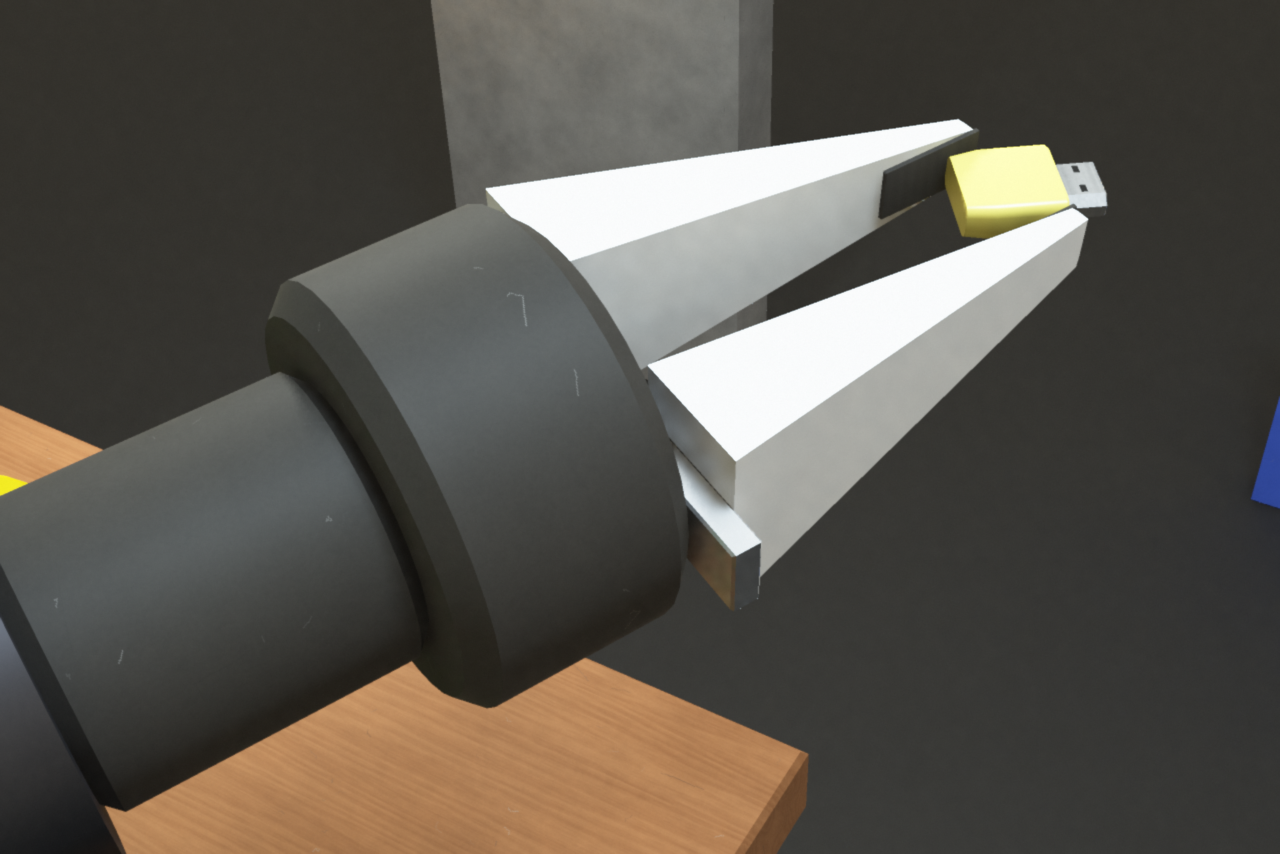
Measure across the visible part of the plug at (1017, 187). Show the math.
True size ≈ 3.1 cm
Opposite edges: (950, 201), (1096, 171)
Size in pixels = sqrt((1096 - 950)^2 + (201 - 171)^2) = 149 px
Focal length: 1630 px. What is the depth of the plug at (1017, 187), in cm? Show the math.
Depth = focal length * true size / size in pixels = 1630 * 3.1 / 149 = 33.9 cm
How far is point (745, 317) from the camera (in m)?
1.595
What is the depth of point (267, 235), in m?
1.935
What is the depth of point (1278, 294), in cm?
177.8
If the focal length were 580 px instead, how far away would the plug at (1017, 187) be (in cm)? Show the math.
Depth = focal length * true size / size in pixels = 580 * 3.1 / 149 = 12.1 cm
